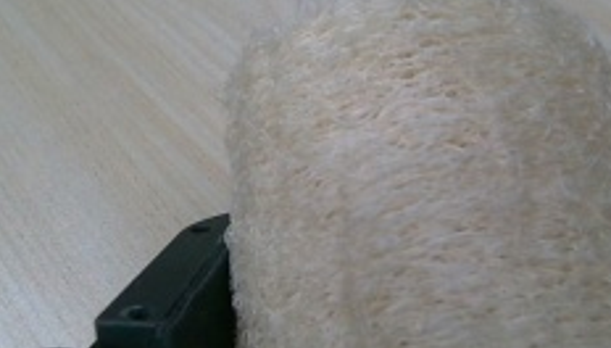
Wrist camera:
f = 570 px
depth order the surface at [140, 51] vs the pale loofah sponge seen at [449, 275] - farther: surface at [140, 51]
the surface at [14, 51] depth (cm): 15.9
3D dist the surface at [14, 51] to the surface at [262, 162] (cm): 10.9
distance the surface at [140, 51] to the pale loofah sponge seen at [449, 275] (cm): 11.6
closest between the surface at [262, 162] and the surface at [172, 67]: surface at [262, 162]
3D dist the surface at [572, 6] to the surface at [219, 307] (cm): 12.2
